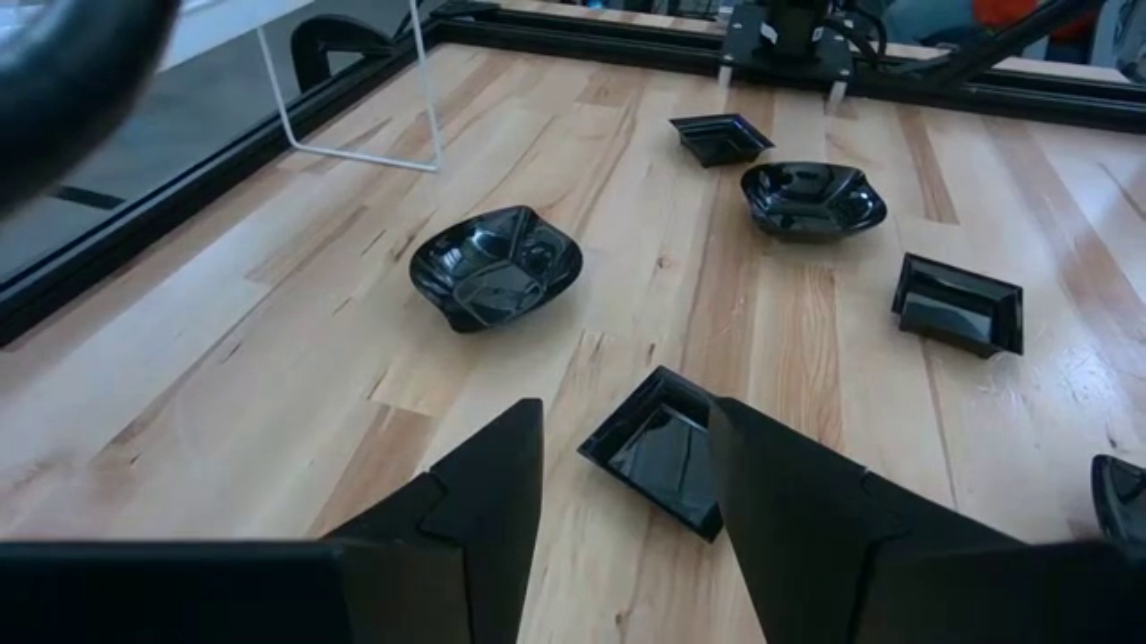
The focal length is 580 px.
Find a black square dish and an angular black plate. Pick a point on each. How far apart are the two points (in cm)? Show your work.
Black square dish: pixel (722, 136), depth ≈ 45.4 cm
Angular black plate: pixel (957, 306), depth ≈ 31.8 cm
Gap in the image plane ≈ 16.8 cm
Depth gap = 45.4 - 31.8 = 13.6 cm
Distance = √(gap in the image plane² + depth gap²) = √(16.8² + 13.6²) = 21.6 cm
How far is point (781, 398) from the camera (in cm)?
27.7
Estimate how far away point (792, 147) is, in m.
0.47
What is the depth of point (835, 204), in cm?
36.3
